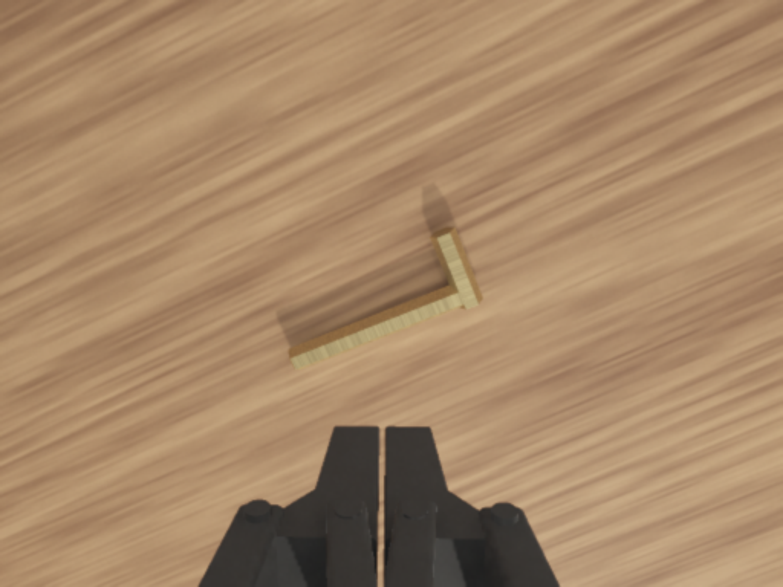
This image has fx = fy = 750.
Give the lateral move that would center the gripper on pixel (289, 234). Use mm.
left by 29 mm
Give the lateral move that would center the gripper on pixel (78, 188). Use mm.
left by 93 mm
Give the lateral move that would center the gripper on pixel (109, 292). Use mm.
left by 88 mm
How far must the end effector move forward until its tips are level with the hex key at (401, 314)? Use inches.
3.3 in
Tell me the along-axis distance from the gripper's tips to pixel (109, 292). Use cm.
8.8 cm
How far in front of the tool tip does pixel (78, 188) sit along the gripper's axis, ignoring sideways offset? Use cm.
8.9 cm
